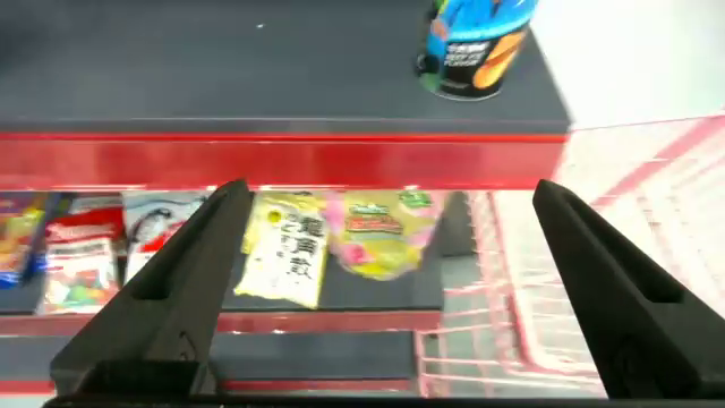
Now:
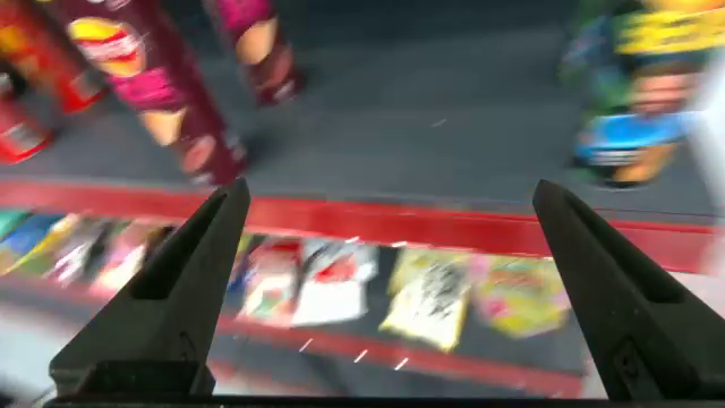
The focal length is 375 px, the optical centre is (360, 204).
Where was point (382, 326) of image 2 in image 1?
[237, 293]
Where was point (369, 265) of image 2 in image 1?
hidden
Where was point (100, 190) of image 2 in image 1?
out of view
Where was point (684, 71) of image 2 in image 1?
out of view
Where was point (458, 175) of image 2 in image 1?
[290, 86]
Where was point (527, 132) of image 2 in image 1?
[374, 36]
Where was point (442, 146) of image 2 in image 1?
[270, 52]
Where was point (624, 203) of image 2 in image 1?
[480, 113]
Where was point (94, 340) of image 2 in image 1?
on the gripper
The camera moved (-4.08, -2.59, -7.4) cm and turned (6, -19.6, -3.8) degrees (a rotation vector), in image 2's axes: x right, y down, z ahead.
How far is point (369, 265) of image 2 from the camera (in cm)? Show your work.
Same point in image 1: hidden, so can't triangulate
Depth by eye: about 73.5 cm
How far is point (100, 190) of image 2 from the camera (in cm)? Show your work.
Same point in image 1: out of view, so can't triangulate
Depth by eye: about 45.6 cm
